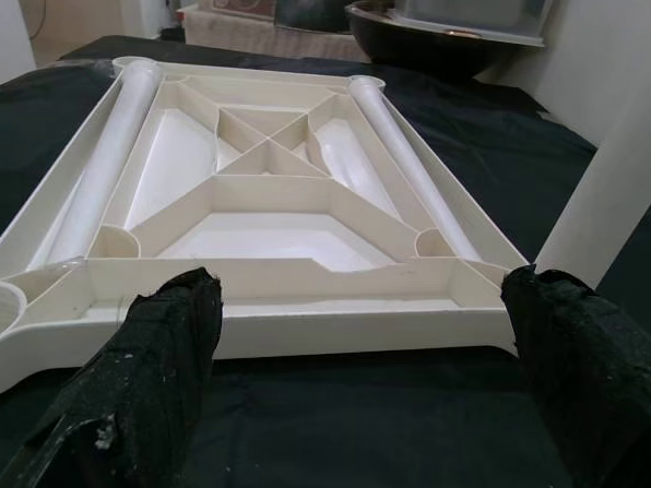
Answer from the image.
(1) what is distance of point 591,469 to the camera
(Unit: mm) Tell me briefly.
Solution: That's 71 mm.
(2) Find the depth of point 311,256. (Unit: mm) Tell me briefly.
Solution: I'd estimate 313 mm.
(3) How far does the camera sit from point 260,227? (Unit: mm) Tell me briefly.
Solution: Approximately 333 mm.
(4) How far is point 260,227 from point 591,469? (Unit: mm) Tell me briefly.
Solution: Somewhere around 281 mm.
